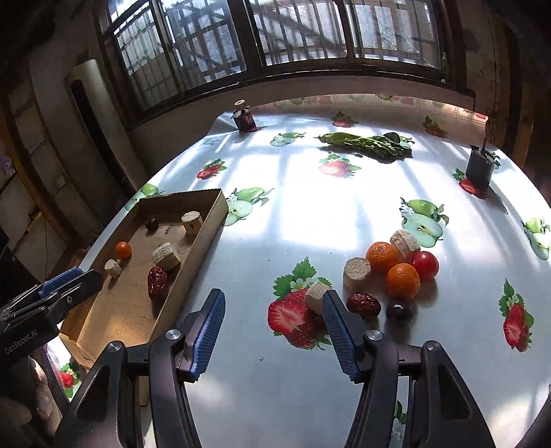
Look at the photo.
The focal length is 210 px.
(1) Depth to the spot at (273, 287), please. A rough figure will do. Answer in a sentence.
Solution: It's roughly 0.21 meters from the lens.
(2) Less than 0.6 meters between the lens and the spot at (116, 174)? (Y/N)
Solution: N
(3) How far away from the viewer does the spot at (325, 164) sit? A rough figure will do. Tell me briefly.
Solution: 0.35 meters or so.
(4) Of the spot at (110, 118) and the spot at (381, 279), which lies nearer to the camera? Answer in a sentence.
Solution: It's the spot at (381, 279).
